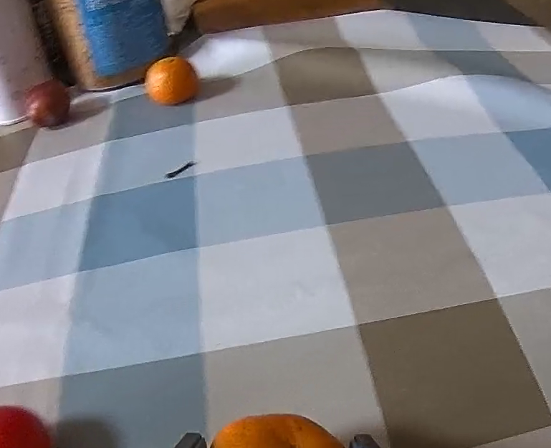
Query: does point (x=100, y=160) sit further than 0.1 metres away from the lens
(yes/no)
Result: Yes.
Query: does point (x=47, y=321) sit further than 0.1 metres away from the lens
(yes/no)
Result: Yes.
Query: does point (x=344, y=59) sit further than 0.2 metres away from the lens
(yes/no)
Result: Yes.
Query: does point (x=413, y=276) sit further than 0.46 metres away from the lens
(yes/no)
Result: No.
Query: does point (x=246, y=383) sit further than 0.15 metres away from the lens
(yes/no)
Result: Yes.
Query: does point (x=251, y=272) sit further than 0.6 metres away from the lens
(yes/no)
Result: No.
